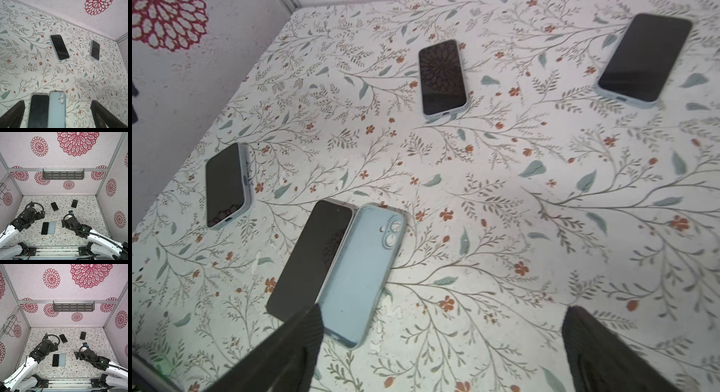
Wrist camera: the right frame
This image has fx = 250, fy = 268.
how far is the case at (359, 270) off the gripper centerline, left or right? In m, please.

Left by 0.104 m.

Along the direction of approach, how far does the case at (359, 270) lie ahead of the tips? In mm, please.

174 mm.

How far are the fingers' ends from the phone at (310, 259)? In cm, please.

30.1 cm.

